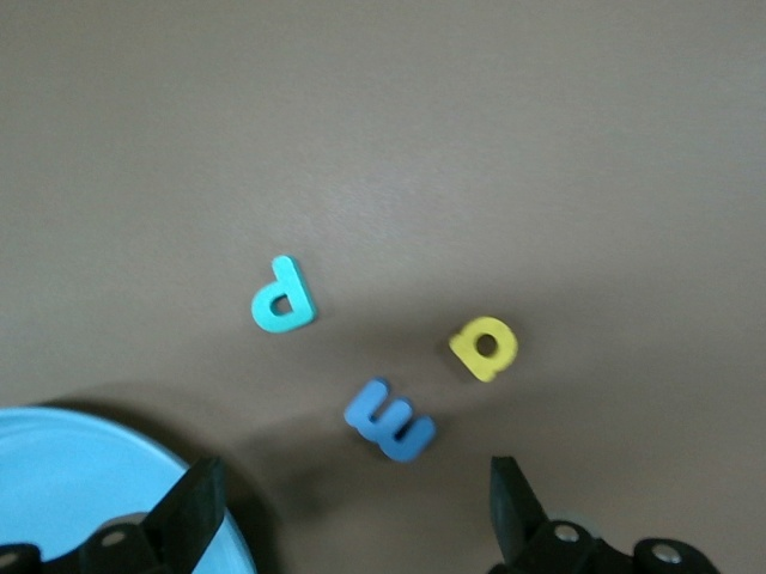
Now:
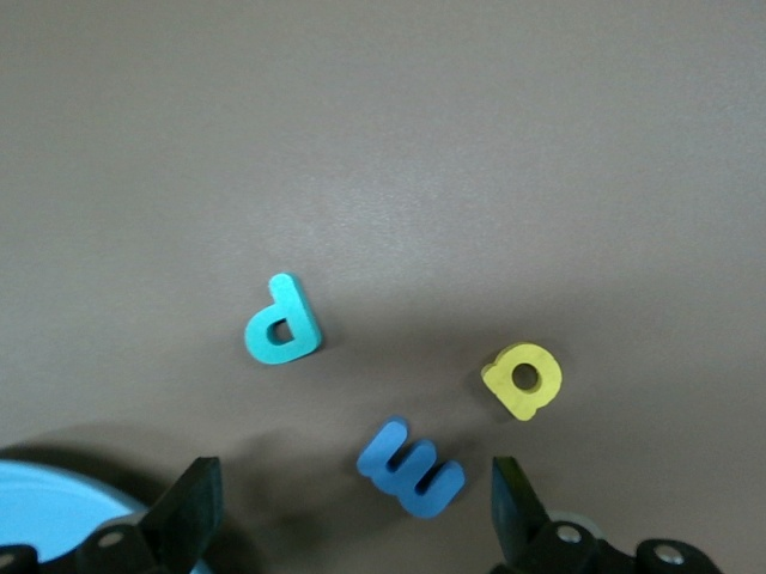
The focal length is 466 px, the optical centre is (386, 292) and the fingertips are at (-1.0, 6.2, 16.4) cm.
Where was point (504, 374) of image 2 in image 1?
[468, 343]
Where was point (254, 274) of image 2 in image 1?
[259, 256]
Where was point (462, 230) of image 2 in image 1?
[436, 221]
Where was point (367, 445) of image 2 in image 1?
[354, 400]
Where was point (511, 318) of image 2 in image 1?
[475, 296]
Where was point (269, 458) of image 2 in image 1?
[272, 413]
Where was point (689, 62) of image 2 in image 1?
[629, 82]
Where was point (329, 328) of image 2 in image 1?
[323, 302]
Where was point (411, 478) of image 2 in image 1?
[390, 429]
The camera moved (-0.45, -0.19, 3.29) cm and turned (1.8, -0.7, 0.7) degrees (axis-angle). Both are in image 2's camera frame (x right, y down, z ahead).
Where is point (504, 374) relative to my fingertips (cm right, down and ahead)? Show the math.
Match in image 1: (468, 343)
Lens distortion: small
With the camera's turn undone = (468, 343) rotated by (-1.8, 0.7, -0.7) degrees = (475, 357)
Parallax in x = 475 − 504 = -29 px
Pixels from centre = 475 − 386 = 89 px
Depth = (focal length × move right − pixels from centre × move ahead) / parallax = (466 × (-0.45) − 89 × 3.29) / (-29) = (-209.7 − 292.81) / (-29) = -502.51 / (-29) = 17.3 cm
Right of the camera = (x − centre x) × depth / focal length = (504 − 386) × 17.3 / 466 = 4.4 cm
Down from the camera = (y − centre y) × depth / focal length = (374 − 292) × 17.3 / 466 = 3.0 cm
From the fingertips = (right, down, depth) − fingertips = (4.4, 3.0, 17.3) − (-1.0, 6.2, 16.4) = (5.4, -3.2, 0.9) cm
Would closing now pinch that exact spot? no
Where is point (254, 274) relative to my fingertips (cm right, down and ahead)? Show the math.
Match in image 1: (259, 256)
Lens distortion: small
With the camera's turn undone = (259, 256) rotated by (-1.8, 0.7, -0.7) degrees = (265, 272)
Parallax in x = 265 − 254 = 11 px
Pixels from centre = 265 − 386 = -121 px
Depth = (focal length × move right − pixels from centre × move ahead) / parallax = (466 × (-0.45) − (-121) × 3.29) / 11 = (-209.7 − (-398.09)) / 11 = 188.39 / 11 = 17.1 cm
Right of the camera = (x − centre x) × depth / focal length = (254 − 386) × 17.1 / 466 = -4.8 cm
Down from the camera = (y − centre y) × depth / focal length = (274 − 292) × 17.1 / 466 = -0.7 cm
From the fingertips = (right, down, depth) − fingertips = (-4.8, -0.7, 17.1) − (-1.0, 6.2, 16.4) = (-3.8, -6.9, 0.7) cm
Would closing now pinch that exact spot? no
